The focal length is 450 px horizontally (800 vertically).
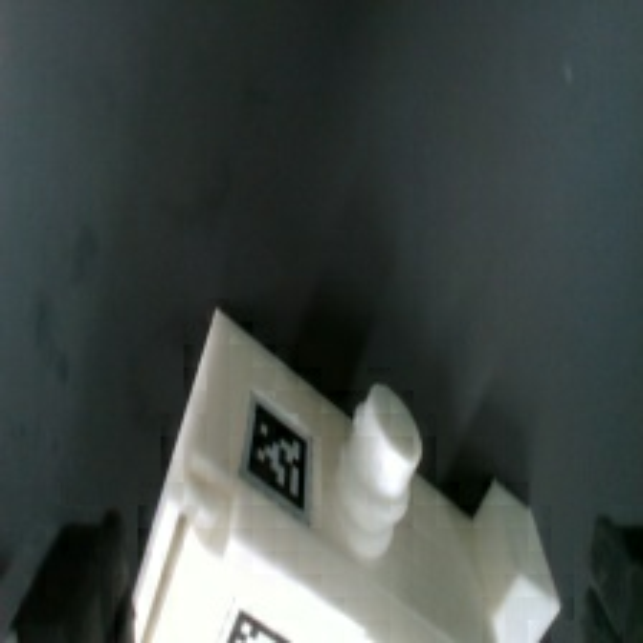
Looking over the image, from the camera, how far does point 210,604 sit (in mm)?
132

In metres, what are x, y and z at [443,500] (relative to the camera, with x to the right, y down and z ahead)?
(0.050, 0.044, 0.192)

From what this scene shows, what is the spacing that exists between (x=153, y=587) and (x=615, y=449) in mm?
178

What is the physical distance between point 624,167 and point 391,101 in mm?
80

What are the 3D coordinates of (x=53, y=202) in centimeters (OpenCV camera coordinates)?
(-9.6, -2.2, 15.9)

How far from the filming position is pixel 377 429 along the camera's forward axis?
14.1cm

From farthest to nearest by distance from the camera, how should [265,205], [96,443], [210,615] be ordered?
[96,443]
[265,205]
[210,615]

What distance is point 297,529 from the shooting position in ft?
0.446

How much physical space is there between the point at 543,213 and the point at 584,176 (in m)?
0.014

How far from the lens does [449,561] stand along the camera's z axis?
17.4cm

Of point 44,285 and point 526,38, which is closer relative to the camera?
point 526,38

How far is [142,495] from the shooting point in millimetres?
196

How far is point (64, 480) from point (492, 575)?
0.584ft

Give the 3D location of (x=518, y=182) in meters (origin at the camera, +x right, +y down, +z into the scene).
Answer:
(0.066, -0.026, 0.155)

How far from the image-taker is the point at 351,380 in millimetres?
178

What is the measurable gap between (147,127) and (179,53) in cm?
1.9

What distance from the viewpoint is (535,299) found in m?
0.168

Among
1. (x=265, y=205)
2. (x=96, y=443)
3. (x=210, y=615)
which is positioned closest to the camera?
(x=210, y=615)

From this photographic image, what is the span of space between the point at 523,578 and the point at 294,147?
0.120 meters

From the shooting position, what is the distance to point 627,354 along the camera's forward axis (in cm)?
17.4

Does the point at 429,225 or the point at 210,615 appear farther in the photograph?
the point at 429,225

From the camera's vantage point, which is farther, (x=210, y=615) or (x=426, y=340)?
(x=426, y=340)

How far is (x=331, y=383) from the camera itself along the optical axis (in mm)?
179
